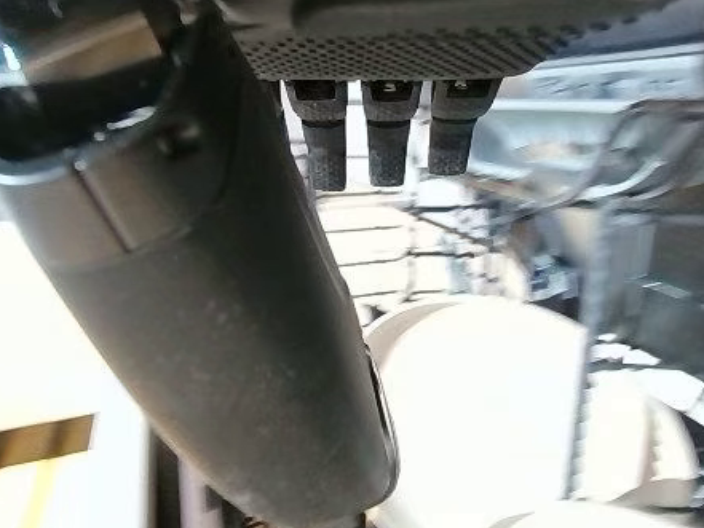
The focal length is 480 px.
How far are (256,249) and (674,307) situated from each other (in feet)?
1.043

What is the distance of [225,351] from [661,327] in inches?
12.83

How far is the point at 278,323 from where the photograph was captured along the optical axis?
0.068 meters

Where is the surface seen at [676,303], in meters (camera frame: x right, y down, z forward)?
(0.200, 0.025, 0.296)

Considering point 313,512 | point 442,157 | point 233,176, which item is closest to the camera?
point 233,176

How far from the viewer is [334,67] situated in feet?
0.255

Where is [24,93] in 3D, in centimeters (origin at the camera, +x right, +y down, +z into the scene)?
(-3.8, -2.0, 5.6)

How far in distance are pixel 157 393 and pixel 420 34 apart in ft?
0.202

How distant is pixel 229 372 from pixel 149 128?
3.5cm

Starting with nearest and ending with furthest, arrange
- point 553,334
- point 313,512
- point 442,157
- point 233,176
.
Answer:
point 233,176, point 313,512, point 442,157, point 553,334

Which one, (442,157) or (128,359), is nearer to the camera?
(128,359)

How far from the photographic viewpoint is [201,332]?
6.4 centimetres

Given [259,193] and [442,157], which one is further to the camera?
[442,157]

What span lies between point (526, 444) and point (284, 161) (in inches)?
12.52

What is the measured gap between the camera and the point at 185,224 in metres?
0.056

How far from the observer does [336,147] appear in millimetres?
149

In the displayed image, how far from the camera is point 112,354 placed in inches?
2.68

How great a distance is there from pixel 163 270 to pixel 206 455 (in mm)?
36

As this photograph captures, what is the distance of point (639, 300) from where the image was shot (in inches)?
12.44

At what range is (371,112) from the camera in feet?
0.471

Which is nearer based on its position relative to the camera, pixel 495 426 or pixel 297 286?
pixel 297 286

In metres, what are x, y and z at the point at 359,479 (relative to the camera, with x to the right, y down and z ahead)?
(0.002, 0.041, 0.092)

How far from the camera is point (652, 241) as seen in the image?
0.295 m
